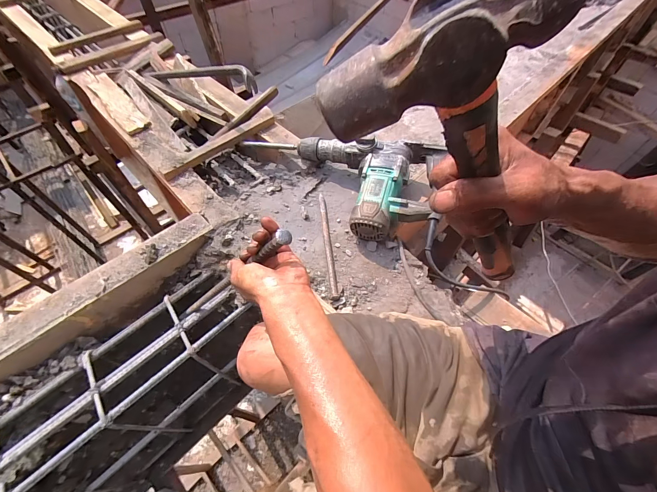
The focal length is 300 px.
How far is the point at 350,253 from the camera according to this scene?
2.098 feet

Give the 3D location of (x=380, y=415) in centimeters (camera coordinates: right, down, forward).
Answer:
(4.4, 14.5, 25.9)

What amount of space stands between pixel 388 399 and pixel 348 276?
0.265 m

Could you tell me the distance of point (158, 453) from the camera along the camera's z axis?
70.1 centimetres

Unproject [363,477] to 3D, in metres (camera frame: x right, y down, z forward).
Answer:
(0.025, 0.167, 0.219)

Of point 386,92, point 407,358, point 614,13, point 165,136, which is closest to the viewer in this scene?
point 386,92

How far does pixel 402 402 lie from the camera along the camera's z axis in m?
0.377

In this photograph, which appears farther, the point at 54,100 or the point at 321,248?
the point at 54,100

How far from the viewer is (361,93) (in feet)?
0.481

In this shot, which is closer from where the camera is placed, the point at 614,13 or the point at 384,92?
the point at 384,92

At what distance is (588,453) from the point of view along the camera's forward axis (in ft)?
0.770

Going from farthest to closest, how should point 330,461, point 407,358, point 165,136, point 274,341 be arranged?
point 165,136 → point 407,358 → point 274,341 → point 330,461

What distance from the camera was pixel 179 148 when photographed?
0.822 metres

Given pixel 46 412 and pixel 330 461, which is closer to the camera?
pixel 330 461

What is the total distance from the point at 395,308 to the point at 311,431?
13.80 inches

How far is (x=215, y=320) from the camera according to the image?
68.0cm

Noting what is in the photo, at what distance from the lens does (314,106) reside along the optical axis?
3.378 feet

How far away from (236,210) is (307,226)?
0.165 meters

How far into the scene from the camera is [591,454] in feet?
0.766

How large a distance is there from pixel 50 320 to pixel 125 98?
0.660m

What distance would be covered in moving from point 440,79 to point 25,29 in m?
1.657

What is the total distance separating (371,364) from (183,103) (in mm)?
891

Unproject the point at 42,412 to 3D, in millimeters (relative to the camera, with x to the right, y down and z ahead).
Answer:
(-493, 288, 522)
